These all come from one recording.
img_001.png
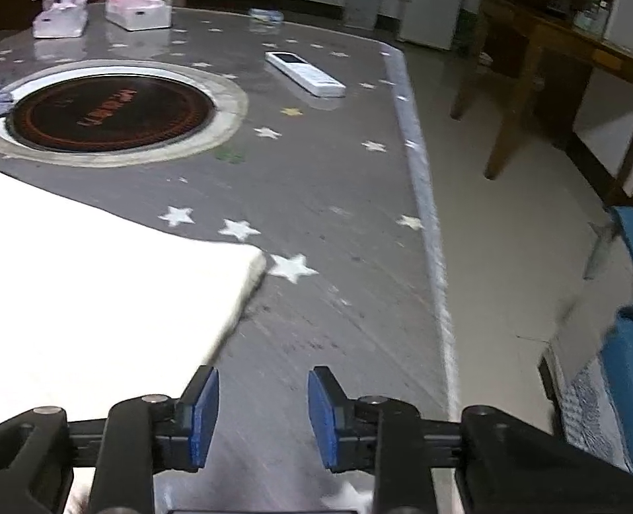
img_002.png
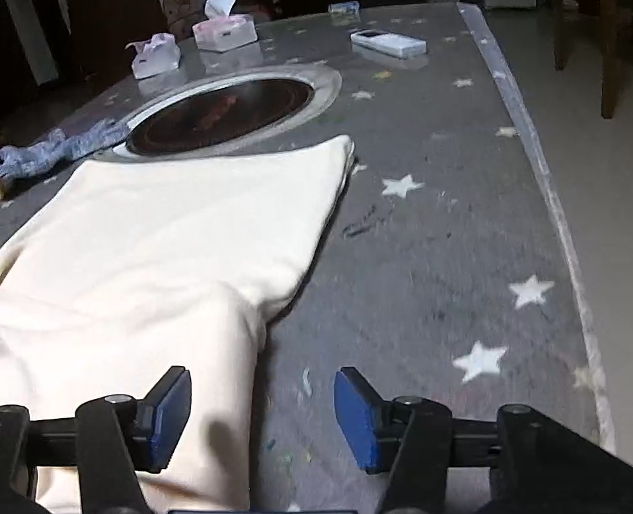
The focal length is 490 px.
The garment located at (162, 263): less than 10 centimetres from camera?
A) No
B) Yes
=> A)
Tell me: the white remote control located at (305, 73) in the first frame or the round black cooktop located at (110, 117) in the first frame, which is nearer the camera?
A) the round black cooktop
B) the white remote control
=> A)
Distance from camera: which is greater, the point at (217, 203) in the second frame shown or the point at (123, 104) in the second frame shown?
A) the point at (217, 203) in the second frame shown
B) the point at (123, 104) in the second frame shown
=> B)
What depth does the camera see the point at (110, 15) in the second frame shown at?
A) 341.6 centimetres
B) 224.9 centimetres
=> A)
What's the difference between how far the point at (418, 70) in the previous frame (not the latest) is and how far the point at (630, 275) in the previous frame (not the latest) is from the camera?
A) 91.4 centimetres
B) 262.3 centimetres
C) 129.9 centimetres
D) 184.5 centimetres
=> B)
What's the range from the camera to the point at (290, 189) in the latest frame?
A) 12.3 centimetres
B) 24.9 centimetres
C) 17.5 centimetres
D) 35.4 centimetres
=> D)
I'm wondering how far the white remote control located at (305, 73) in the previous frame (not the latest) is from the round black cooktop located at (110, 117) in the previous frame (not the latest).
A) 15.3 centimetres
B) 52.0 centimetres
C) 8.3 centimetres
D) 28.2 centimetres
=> D)
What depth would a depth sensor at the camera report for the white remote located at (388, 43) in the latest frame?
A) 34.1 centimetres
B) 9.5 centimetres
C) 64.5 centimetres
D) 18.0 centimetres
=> C)
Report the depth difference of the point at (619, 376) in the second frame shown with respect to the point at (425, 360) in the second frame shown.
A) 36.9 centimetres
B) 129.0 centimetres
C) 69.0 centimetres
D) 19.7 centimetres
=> C)
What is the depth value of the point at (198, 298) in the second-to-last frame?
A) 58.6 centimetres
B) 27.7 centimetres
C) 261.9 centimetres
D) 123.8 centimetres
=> B)
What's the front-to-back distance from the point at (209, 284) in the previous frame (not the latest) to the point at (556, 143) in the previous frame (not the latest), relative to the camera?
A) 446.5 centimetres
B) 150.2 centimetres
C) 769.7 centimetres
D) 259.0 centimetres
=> D)
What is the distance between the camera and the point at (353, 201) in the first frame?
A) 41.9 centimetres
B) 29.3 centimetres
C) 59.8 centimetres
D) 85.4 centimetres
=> A)
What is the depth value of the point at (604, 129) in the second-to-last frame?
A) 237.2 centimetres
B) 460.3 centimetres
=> A)
